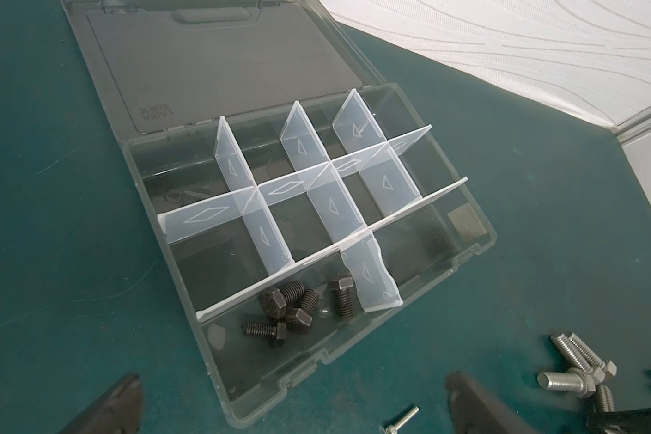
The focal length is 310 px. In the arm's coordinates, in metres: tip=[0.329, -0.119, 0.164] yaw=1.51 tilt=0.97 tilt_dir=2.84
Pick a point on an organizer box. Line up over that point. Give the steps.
Organizer box: pixel (480, 237)
Where the gripper would land: (232, 392)
Gap right in the picture ≈ 0.241 m
Gap up in the picture ≈ 0.128 m
Picture right, in the arm's axes = (cos(yaw), sin(yaw)) = (cos(1.51), sin(1.51)) = (0.061, 0.998)
Picture up, in the arm's axes = (-sin(yaw), cos(yaw)) = (-0.998, 0.061)
Move = gap right × picture right + gap up × picture up = 0.241 × (0.061, 0.998) + 0.128 × (-0.998, 0.061) = (-0.113, 0.248) m
Goal = tip + move = (0.329, -0.119) + (-0.113, 0.248) = (0.216, 0.129) m
Distance to move = √((-0.113)² + 0.248²) = 0.273 m
Lined up to begin with (within 0.02 m)? 0.273 ≥ 0.02, so no
